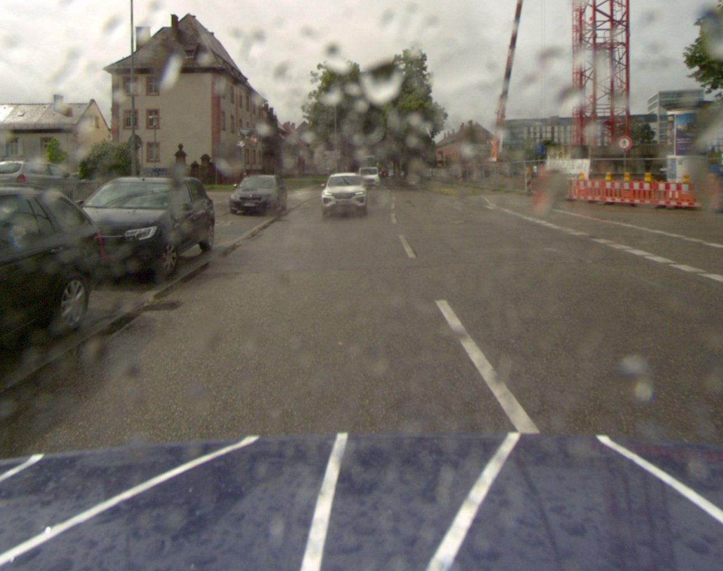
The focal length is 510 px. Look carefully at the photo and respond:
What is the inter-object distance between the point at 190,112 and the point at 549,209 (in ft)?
128

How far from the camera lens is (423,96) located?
60890 mm

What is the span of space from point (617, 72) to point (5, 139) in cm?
5488

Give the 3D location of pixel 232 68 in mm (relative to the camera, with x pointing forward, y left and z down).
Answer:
(55195, 15192, -24997)

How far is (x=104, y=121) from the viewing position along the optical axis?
173 feet

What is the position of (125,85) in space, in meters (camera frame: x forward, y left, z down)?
(46.97, 23.64, -19.55)

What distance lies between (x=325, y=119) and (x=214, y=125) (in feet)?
43.2

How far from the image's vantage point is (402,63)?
6067cm

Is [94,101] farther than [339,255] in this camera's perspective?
Yes

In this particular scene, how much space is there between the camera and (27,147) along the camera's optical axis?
48.5 m

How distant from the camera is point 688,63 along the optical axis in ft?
63.5

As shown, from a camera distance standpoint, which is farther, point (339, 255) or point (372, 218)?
point (372, 218)

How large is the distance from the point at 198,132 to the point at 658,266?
47204 mm

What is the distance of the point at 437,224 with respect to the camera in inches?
570

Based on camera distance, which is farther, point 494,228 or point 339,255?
point 494,228

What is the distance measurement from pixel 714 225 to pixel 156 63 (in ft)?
158

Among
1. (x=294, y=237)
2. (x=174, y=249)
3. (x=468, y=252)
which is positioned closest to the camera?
(x=174, y=249)

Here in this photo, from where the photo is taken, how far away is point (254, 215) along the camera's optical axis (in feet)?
63.3

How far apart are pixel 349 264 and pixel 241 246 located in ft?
12.4

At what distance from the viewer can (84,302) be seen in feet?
17.4

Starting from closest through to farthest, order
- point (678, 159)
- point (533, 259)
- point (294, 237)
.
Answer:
1. point (533, 259)
2. point (294, 237)
3. point (678, 159)

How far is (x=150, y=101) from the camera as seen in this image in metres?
47.3

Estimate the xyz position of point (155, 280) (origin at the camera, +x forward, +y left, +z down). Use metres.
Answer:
(7.52, 3.06, -0.08)
